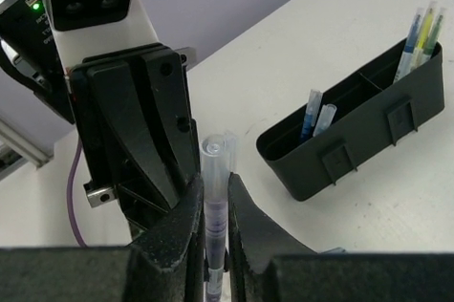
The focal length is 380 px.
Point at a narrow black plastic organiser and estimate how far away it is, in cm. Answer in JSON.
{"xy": [378, 111], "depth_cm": 43.2}
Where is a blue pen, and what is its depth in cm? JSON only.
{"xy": [314, 99], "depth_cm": 44.2}
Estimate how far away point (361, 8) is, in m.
0.679
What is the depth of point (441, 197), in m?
0.415
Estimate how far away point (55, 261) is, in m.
0.036
